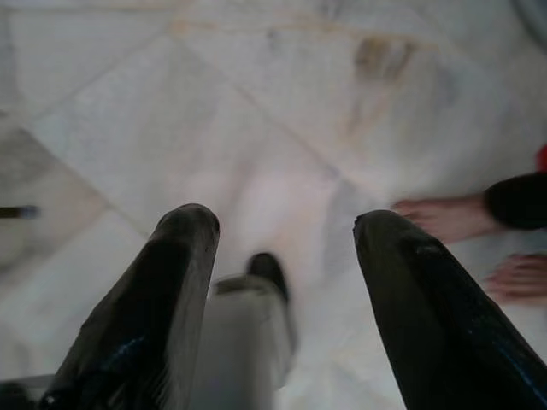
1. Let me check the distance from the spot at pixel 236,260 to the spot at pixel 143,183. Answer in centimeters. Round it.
23 cm.
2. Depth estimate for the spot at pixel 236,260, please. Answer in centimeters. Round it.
63 cm.
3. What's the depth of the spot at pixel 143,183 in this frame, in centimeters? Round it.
65 cm.
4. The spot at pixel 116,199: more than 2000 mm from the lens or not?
No.
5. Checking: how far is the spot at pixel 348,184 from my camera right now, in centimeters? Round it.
64 cm.
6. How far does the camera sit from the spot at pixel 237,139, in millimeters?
643 mm.
